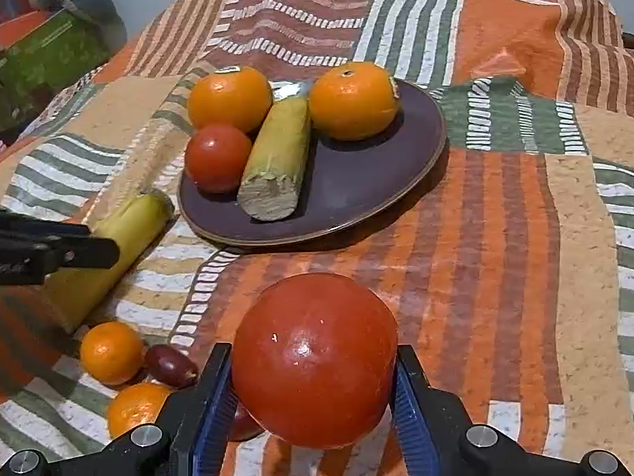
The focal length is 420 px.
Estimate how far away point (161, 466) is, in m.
0.071
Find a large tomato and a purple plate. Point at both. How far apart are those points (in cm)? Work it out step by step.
Large tomato: pixel (315, 343), depth ≈ 9.4 cm
Purple plate: pixel (353, 180), depth ≈ 26.0 cm
Offset in the image plane ≈ 7.2 cm
Depth offset = 26.0 − 9.4 = 16.6 cm
Straight-line distance = √(offset in the image plane² + depth offset²) = √(7.2² + 16.6²) = 18.1 cm
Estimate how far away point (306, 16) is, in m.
0.427
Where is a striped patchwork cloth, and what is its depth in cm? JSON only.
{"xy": [576, 275], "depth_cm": 17.6}
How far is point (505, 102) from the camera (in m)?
0.275
